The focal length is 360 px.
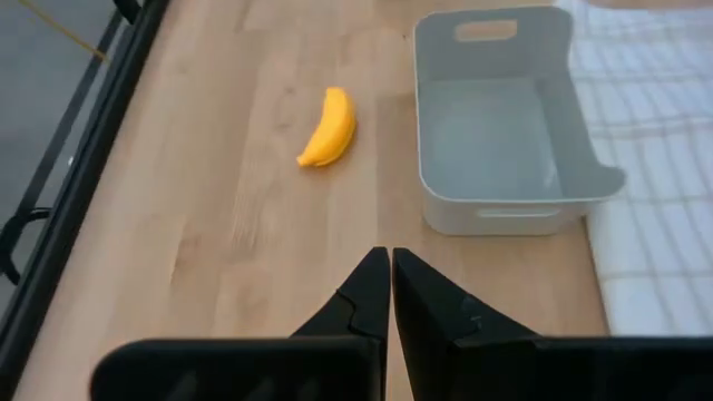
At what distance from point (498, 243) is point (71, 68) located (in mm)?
2180

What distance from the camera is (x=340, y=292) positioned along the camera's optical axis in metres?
0.076

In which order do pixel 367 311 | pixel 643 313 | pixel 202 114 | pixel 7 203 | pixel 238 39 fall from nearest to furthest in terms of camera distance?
pixel 367 311
pixel 643 313
pixel 202 114
pixel 238 39
pixel 7 203

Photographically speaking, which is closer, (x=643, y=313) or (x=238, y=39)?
(x=643, y=313)

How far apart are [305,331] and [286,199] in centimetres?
29.3

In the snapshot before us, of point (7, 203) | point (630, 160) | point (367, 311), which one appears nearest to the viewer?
point (367, 311)

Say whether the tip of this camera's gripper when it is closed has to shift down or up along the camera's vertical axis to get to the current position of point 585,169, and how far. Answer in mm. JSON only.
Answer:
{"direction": "up", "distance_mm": 47}

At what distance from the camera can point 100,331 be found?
0.310 metres

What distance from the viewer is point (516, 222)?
0.910 ft

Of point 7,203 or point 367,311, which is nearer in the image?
point 367,311

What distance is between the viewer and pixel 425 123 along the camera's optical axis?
0.365m

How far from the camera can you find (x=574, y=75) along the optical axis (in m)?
0.345

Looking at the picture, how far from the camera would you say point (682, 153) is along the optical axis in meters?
0.302

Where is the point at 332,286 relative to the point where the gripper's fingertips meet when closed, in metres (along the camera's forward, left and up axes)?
(0.195, 0.033, -0.051)

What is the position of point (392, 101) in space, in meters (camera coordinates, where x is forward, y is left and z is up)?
(0.386, -0.036, 0.110)

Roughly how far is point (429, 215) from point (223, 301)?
190 millimetres

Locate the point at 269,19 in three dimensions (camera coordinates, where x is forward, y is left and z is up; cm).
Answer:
(46.9, 11.8, 24.2)

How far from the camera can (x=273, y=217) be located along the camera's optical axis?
340 millimetres

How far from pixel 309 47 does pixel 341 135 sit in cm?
16.2

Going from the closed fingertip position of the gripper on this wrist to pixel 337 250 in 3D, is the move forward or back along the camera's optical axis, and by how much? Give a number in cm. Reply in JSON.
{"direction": "forward", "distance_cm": 20.9}

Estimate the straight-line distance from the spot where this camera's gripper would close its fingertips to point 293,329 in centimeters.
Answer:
21.1

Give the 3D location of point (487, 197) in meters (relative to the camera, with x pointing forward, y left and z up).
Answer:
(0.323, -0.115, 0.006)

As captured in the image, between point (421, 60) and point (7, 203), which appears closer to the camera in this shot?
point (421, 60)

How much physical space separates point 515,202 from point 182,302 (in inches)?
11.11

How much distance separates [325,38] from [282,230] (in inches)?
9.98

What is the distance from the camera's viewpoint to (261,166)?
0.367 meters

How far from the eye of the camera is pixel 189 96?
0.422 metres
